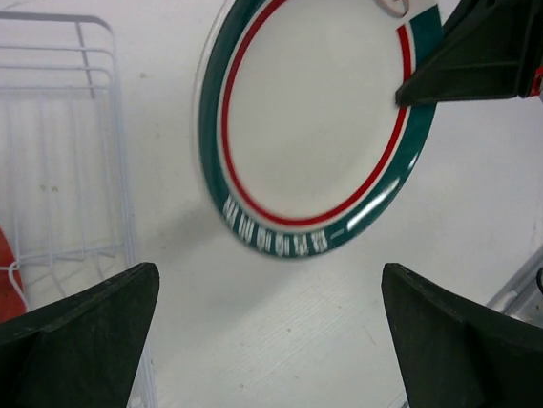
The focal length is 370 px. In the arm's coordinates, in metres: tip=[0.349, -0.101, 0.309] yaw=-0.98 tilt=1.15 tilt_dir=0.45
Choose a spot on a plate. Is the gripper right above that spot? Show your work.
Plate: at (309, 120)
Where the gripper would land: (199, 305)
Gap right in the picture ≈ 0.047 m
Gap up in the picture ≈ 0.114 m
Picture right, in the arm's axes = (cos(yaw), sin(yaw)) = (cos(-0.98), sin(-0.98)) = (0.557, -0.830)
Picture up, in the arm's axes = (-sin(yaw), cos(yaw)) = (0.830, 0.557)
Move = gap right · picture right + gap up · picture up = 0.047 · (0.557, -0.830) + 0.114 · (0.830, 0.557) = (0.121, 0.024) m
Target = tip + move = (0.349, -0.101) + (0.121, 0.024) = (0.470, -0.077) m
Length of the move = √(0.121² + 0.024²) = 0.123 m
Lined up (within 0.02 m)? 0.123 ≥ 0.02, so no
